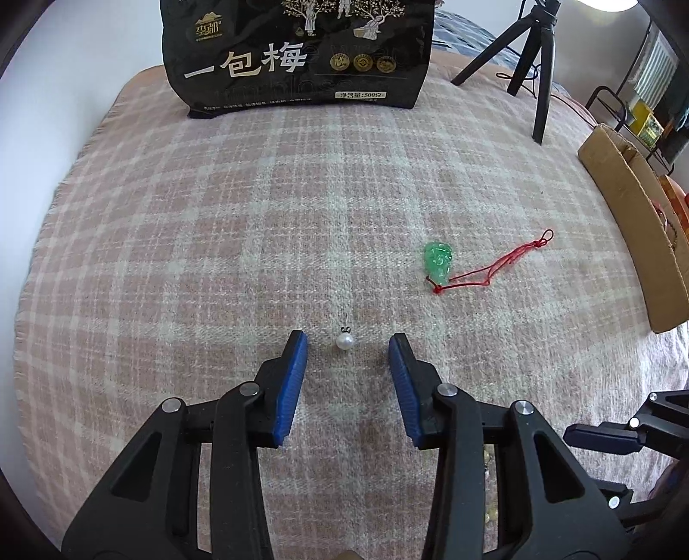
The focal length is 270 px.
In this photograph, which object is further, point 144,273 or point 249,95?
point 249,95

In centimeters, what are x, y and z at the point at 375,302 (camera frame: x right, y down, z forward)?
(1.5, 1.6, 13.5)

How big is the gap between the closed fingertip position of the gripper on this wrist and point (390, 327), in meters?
0.024

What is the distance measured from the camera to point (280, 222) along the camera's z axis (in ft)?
0.499

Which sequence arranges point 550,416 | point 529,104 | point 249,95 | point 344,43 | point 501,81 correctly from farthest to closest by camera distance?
point 501,81
point 529,104
point 249,95
point 344,43
point 550,416

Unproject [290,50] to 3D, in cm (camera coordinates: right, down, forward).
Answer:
(-4.7, -18.7, 16.2)

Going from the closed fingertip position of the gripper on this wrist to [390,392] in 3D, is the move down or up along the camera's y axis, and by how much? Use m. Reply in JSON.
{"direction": "down", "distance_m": 0.023}

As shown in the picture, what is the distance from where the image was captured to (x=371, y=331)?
13.0 cm

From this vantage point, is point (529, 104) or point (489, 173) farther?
point (529, 104)

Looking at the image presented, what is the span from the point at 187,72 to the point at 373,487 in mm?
328

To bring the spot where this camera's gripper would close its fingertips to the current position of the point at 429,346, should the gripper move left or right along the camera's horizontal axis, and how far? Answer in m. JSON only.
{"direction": "right", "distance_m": 0.043}

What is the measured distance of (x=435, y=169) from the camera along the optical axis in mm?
179

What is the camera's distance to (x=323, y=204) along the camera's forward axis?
159 millimetres

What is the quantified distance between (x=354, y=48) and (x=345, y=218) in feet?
0.506

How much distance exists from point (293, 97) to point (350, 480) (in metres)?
0.281

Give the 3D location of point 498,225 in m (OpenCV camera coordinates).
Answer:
(0.107, -0.032, 0.161)

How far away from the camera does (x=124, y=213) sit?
150 mm

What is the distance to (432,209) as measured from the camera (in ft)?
0.535

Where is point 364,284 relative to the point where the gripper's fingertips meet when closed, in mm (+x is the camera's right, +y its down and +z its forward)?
(11, -28, 8)

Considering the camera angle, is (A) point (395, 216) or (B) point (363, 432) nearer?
(B) point (363, 432)

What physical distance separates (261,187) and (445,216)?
12.2 cm

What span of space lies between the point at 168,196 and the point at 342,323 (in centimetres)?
15.4

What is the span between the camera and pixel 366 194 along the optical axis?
164 millimetres

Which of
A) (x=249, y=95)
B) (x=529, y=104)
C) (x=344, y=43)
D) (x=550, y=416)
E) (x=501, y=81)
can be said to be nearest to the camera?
(x=550, y=416)

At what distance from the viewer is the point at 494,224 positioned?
161 mm

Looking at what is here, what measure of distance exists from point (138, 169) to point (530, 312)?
325 mm

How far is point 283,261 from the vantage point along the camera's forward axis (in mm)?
142
